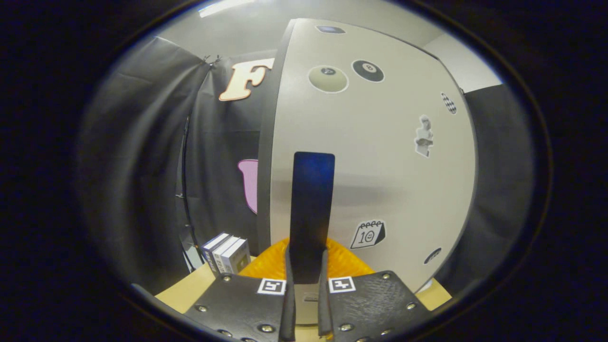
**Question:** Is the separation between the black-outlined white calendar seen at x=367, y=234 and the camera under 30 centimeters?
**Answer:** yep

